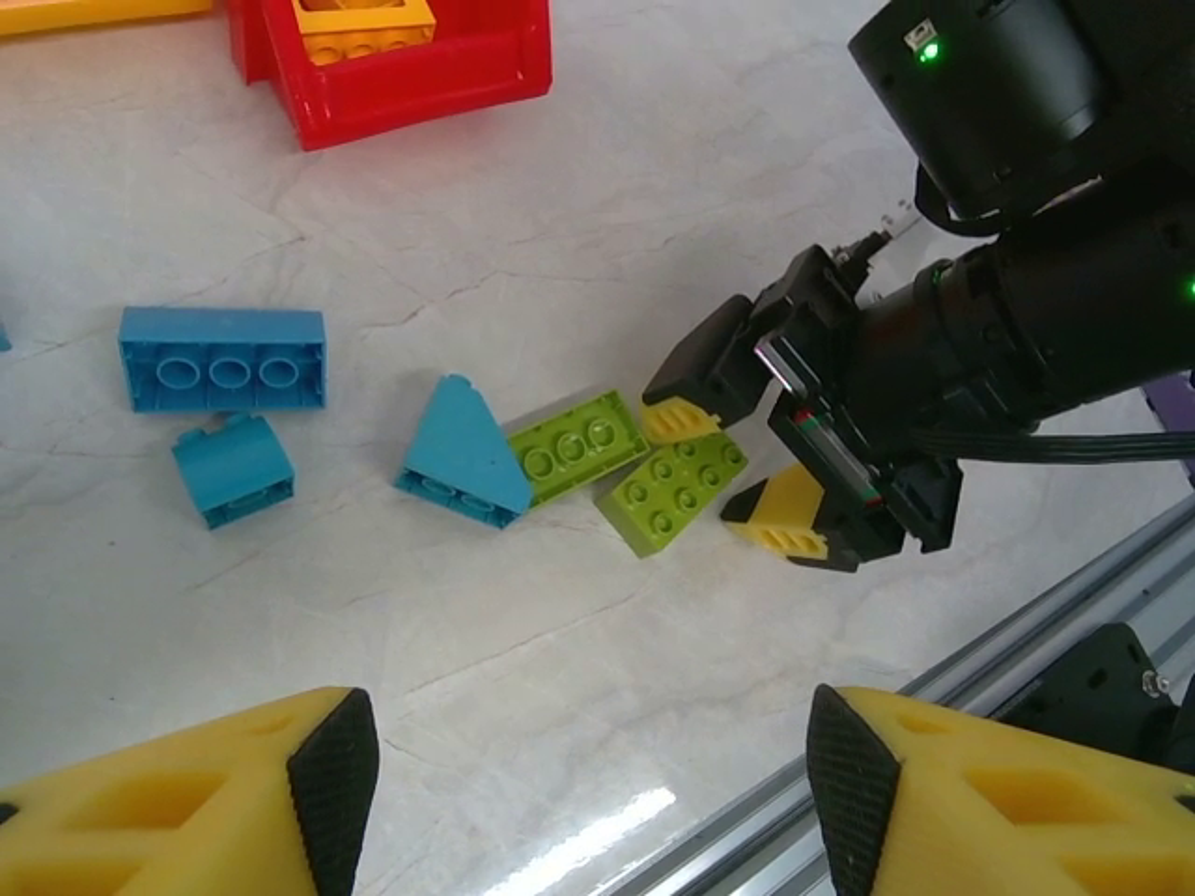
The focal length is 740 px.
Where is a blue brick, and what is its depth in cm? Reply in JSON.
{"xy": [234, 467], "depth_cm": 23.9}
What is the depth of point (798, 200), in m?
0.415
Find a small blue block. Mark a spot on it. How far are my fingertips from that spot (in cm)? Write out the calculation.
Where the fingertips would meet: at (592, 727), depth: about 9.3 cm
Small blue block: at (462, 467), depth: about 26.5 cm
Forward = object depth - fingertip depth = 26.5 - 9.3 = 17.2 cm
Right of the fingertips: about -4.6 cm
Down from the fingertips: about -2.9 cm
Total distance = sqrt(forward^2 + right^2 + down^2) = sqrt(17.2^2 + (-4.6)^2 + (-2.9)^2) = 18.0 cm
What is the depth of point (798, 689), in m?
0.323
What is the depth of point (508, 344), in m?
0.322
